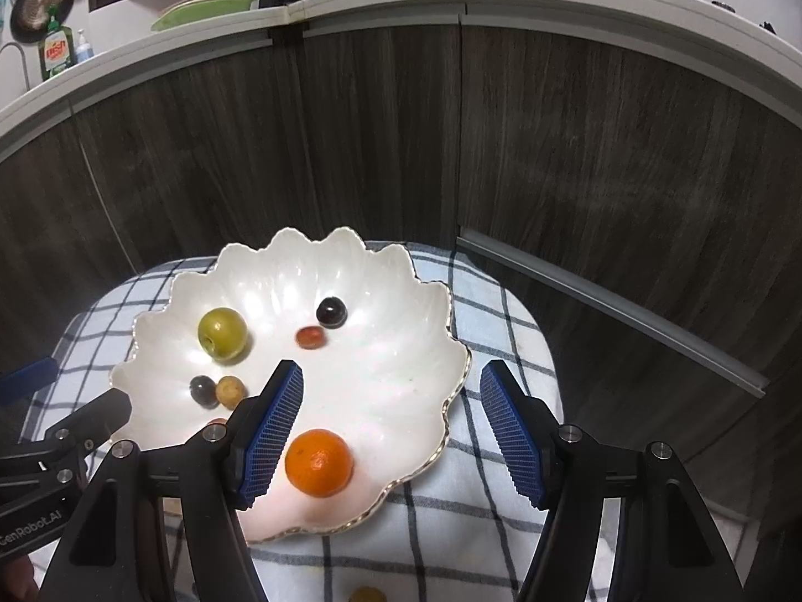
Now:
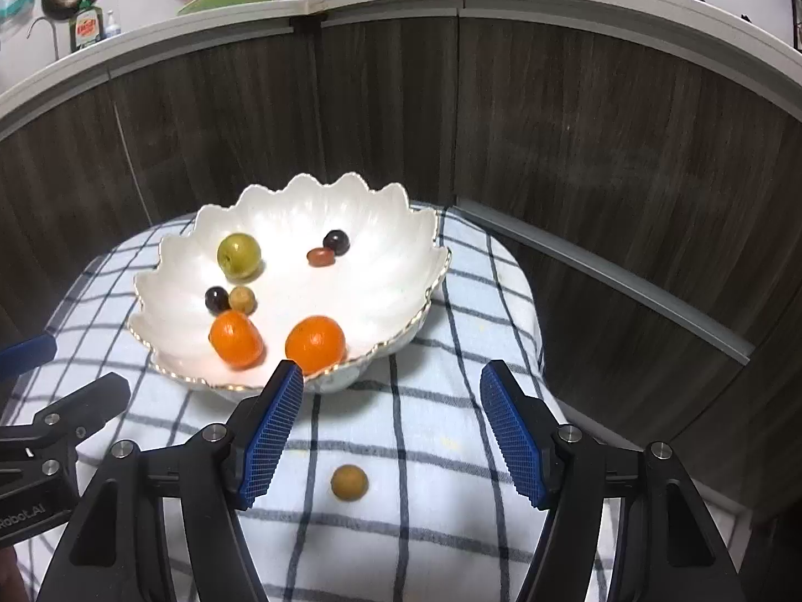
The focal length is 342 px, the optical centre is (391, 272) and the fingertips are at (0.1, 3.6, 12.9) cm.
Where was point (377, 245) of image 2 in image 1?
[379, 317]
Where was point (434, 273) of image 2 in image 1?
[451, 375]
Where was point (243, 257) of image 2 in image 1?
[227, 338]
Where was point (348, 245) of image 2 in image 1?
[345, 316]
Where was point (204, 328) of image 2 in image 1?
[193, 424]
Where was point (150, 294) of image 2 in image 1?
[130, 389]
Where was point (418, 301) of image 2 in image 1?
[434, 401]
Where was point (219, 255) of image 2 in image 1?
[200, 336]
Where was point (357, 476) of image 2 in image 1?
[376, 600]
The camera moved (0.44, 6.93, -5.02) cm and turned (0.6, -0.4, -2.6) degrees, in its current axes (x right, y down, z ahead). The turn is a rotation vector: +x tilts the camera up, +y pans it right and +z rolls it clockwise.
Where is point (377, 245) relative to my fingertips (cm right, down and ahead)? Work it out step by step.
Same point in image 1: (379, 317)
Lens distortion: small
Without the rotation = (379, 317) rotated by (-0.6, 0.4, 2.6) degrees = (379, 320)
Disparity in y = 320 - 245 = 75 px
Pixels from centre = 320 - 272 = 48 px
Depth = (focal length * move down - pixels from centre * move ahead) / disparity = (342 * 6.93 - 48 * (-5.02)) / 75 = (2370.06 - (-240.96)) / 75 = 2611.02 / 75 = 34.8 cm
Right of the camera = (x - centre x) * depth / focal length = (377 - 391) * 34.8 / 342 = -1.4 cm
Down from the camera = (y - centre y) * depth / focal length = (245 - 272) * 34.8 / 342 = -2.7 cm
Offset = (right, down, depth) - fingertips = (-1.4, -2.7, 34.8) - (0.1, 3.6, 12.9) = (-1.5, -6.3, 21.9) cm
Between the fingers? no
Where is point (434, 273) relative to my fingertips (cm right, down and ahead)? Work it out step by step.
Same point in image 1: (451, 375)
Lens distortion: small
Without the rotation = (451, 375) rotated by (-0.6, 0.4, 2.6) degrees = (449, 382)
Disparity in y = 382 - 273 = 109 px
Pixels from centre = 382 - 272 = 110 px
Depth = (focal length * move down - pixels from centre * move ahead) / disparity = (342 * 6.93 - 110 * (-5.02)) / 109 = (2370.06 - (-552.2)) / 109 = 2922.26 / 109 = 26.8 cm
Right of the camera = (x - centre x) * depth / focal length = (434 - 391) * 26.8 / 342 = 3.4 cm
Down from the camera = (y - centre y) * depth / focal length = (273 - 272) * 26.8 / 342 = 0.1 cm
Offset = (right, down, depth) - fingertips = (3.4, 0.1, 26.8) - (0.1, 3.6, 12.9) = (3.3, -3.5, 13.9) cm
Between the fingers? no
